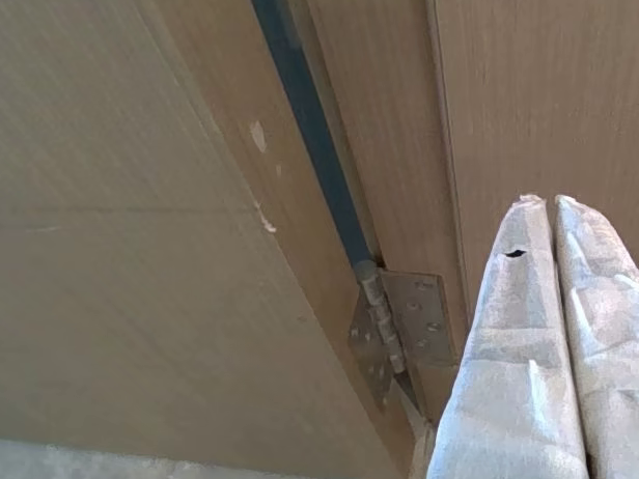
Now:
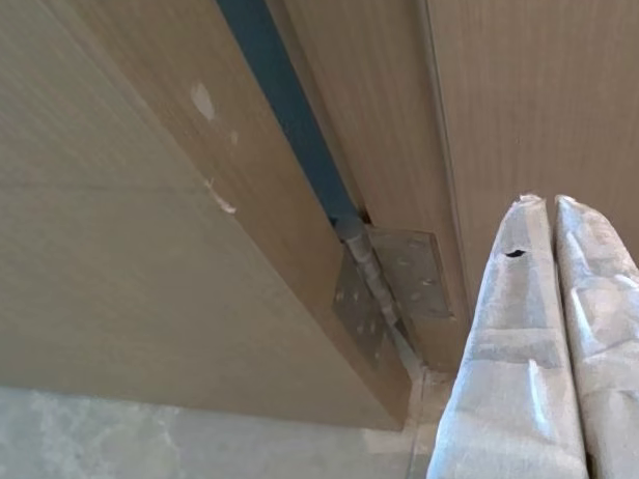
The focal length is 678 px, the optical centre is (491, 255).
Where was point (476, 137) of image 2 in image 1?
[480, 176]
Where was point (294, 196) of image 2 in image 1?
[321, 231]
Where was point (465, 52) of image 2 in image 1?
[471, 100]
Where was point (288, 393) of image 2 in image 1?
[299, 439]
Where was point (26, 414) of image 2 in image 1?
[40, 469]
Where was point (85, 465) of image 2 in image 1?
out of view
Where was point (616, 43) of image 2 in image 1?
[594, 90]
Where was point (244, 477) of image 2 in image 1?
out of view
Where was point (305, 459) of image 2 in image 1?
out of view
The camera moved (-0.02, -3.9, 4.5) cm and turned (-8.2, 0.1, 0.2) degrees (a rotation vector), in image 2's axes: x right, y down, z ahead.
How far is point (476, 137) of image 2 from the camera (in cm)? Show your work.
In image 1: (480, 176)
Lens distortion: small
Without the rotation = (480, 176) rotated by (8.2, -0.1, -0.2) degrees = (478, 75)
Parallax in y = 75 - 137 = -62 px
Pixels from centre = 75 - 255 = -180 px
Depth = (focal length * move down - pixels from centre * move ahead) / parallax = (678 * (-3.9) - (-180) * 4.5) / (-62) = (-2644.2 - (-810)) / (-62) = -1834.2 / (-62) = 29.6 cm
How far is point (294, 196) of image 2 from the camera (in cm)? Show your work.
In image 1: (321, 231)
Lens distortion: small
Without the rotation = (321, 231) rotated by (8.2, -0.1, -0.2) degrees = (317, 133)
Parallax in y = 133 - 196 = -63 px
Pixels from centre = 133 - 255 = -122 px
Depth = (focal length * move down - pixels from centre * move ahead) / parallax = (678 * (-3.9) - (-122) * 4.5) / (-63) = (-2644.2 - (-549)) / (-63) = -2095.2 / (-63) = 33.3 cm
